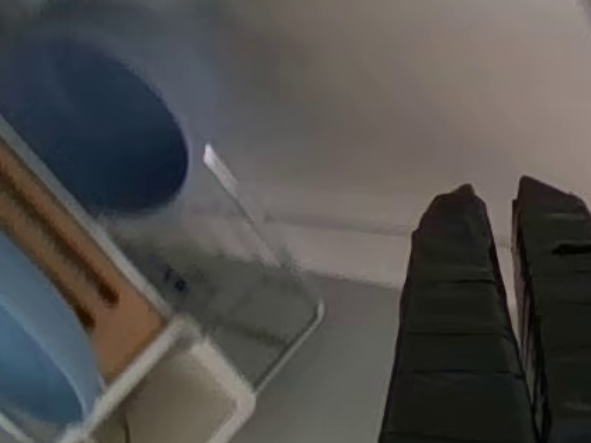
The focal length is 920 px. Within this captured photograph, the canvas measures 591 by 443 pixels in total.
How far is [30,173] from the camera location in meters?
0.452

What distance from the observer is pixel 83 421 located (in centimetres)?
45.8

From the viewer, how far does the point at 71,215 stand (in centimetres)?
46.2

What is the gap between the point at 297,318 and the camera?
60.6 centimetres

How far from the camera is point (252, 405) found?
50.9 centimetres

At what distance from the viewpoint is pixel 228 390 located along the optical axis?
1.687 feet

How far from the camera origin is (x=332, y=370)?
1.805 ft
